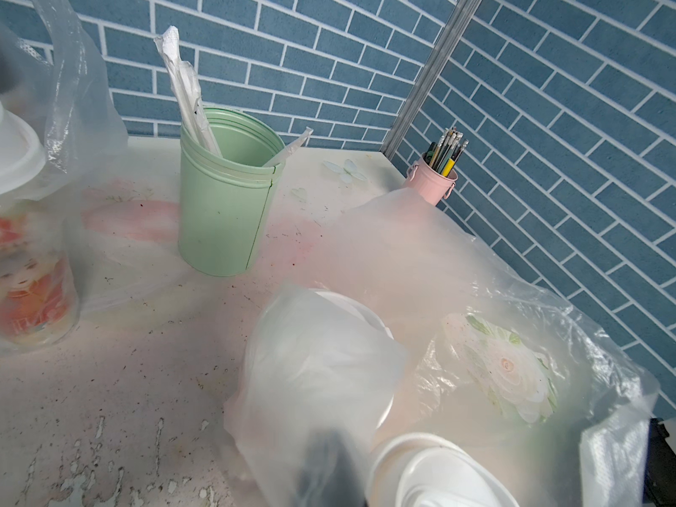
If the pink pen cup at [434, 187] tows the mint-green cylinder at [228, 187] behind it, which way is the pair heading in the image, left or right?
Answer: right
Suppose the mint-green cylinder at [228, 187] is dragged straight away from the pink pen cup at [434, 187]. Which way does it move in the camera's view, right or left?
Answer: left
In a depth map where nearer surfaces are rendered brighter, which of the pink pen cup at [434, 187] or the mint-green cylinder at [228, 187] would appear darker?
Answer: the pink pen cup
